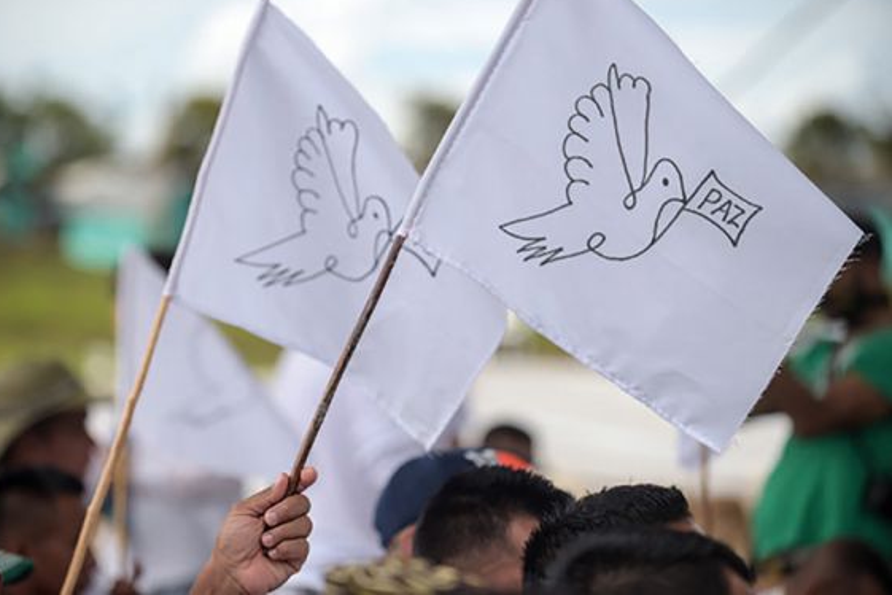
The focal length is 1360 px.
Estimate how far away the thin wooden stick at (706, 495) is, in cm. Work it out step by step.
Endpoints: (704, 446), (707, 533)
Physical size ~ 23.9 cm
Size in the image = sqrt((707 - 704)**2 + (533 - 446)**2) = 87 px
Depth = focal length * physical size / size in the image = 1360 * 23.9 / 87 = 373.6 cm
